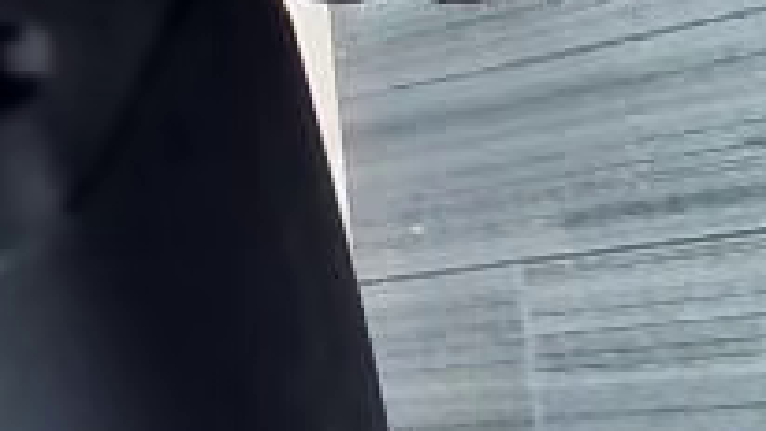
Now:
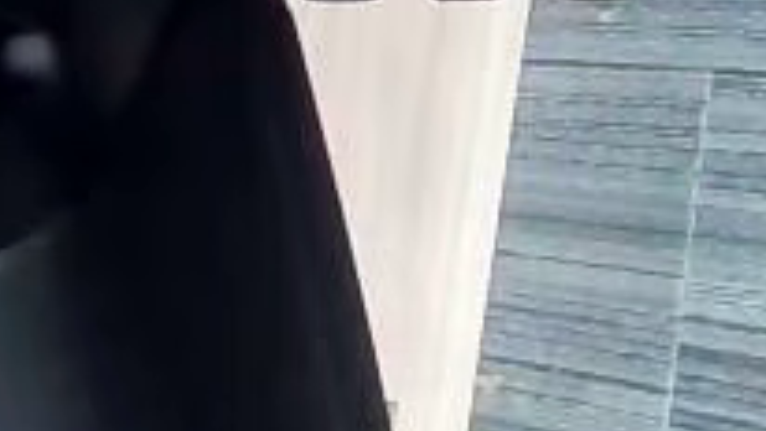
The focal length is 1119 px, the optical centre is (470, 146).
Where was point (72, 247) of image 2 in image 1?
on the gripper
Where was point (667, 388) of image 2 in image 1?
out of view
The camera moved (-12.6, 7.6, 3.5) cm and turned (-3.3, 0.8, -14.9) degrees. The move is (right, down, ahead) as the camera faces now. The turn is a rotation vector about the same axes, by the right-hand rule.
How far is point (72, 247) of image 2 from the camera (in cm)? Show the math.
In image 1: it moves with the camera, so can't triangulate
Depth by eye ≈ 5.5 cm
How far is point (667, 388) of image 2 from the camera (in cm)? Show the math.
In image 1: out of view, so can't triangulate
Depth by eye ≈ 61.0 cm
